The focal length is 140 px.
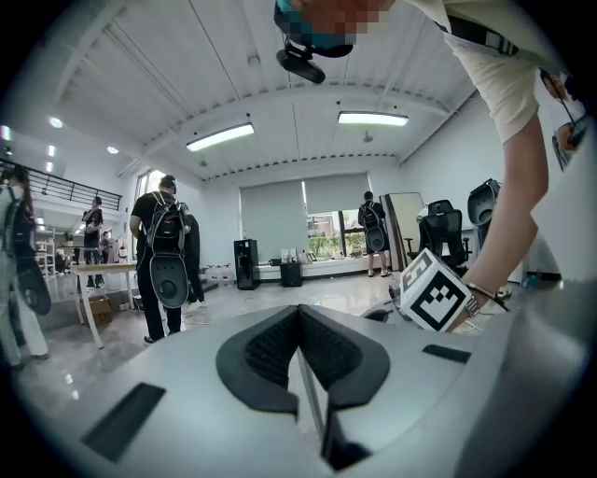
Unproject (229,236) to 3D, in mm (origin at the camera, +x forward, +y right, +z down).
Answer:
(3522, -1774, -43)

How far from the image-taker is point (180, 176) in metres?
2.745

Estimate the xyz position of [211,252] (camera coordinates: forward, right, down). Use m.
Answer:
(3.536, -2.364, 0.393)

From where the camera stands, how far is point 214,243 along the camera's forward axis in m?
3.549

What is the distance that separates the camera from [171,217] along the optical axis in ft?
3.358

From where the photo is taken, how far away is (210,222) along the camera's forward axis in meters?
3.587

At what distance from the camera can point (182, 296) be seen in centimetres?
104.9

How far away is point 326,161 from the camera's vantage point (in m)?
3.398

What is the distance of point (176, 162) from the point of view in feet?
8.108

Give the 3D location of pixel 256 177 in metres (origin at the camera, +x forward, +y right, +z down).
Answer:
(3.530, -1.099, -1.619)

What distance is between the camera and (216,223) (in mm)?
3572

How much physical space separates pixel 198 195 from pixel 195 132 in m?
2.234

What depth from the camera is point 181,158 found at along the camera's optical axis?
237.8cm
